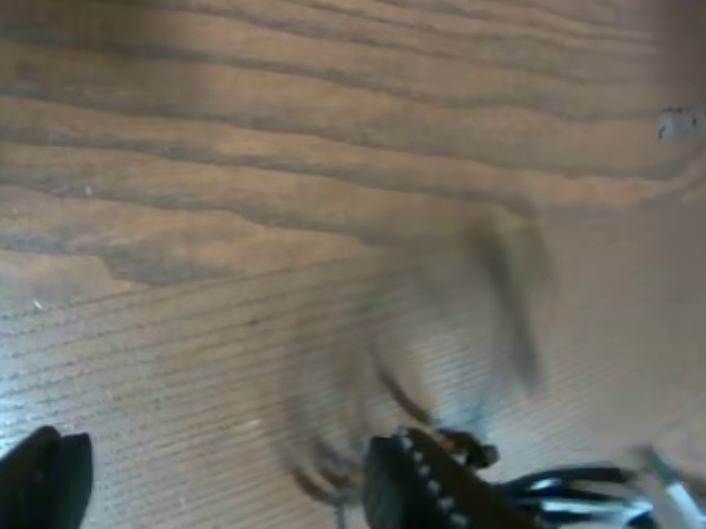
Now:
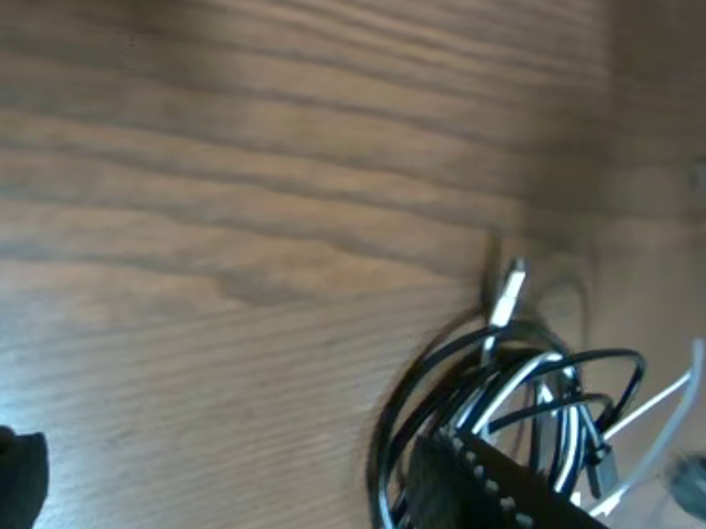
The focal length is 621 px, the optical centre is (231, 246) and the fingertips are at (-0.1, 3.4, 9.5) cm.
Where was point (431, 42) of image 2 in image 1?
out of view
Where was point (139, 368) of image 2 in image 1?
[20, 359]
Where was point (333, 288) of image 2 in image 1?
[248, 263]
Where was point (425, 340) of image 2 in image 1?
[366, 316]
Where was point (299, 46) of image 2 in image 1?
out of view
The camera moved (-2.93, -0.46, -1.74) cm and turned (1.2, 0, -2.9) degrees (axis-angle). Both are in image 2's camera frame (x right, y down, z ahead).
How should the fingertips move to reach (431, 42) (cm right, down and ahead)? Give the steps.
Match in image 1: out of view, so can't triangulate
Depth by eye ≈ 20.9 cm
Right of the camera = (x − centre x) × depth ÷ focal length = (431 − 231) × 20.9 ÷ 621 = 6.7 cm
Down from the camera = (y − centre y) × depth ÷ focal length = (42 − 246) × 20.9 ÷ 621 = -6.9 cm
From the fingertips = (right, down, depth) − fingertips = (6.7, -6.9, 20.9) − (-0.1, 3.4, 9.5) = (6.8, -10.3, 11.4) cm
If I closed now, would that point be between the fingertips? no
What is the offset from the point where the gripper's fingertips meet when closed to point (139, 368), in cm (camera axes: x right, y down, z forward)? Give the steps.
Match in image 1: (20, 359)
Lens distortion: small
With the camera's turn undone = (20, 359) rotated by (-1.2, 0, 2.9) degrees = (13, 362)
Parallax in x = 13 − 139 = -126 px
Pixels from centre = 13 − 231 = -218 px
Depth = (focal length × move right − pixels from centre × move ahead) ÷ parallax = (621 × (-2.93) − (-218) × (-1.74)) ÷ (-126) = (-1819.53 − 379.32) ÷ (-126) = -2198.85 ÷ (-126) = 17.5 cm
Right of the camera = (x − centre x) × depth ÷ focal length = (139 − 231) × 17.5 ÷ 621 = -2.6 cm
Down from the camera = (y − centre y) × depth ÷ focal length = (368 − 246) × 17.5 ÷ 621 = 3.4 cm
From the fingertips = (right, down, depth) − fingertips = (-2.6, 3.4, 17.5) − (-0.1, 3.4, 9.5) = (-2.5, 0.0, 8.0) cm
If I closed now, would that point be between the fingertips? no
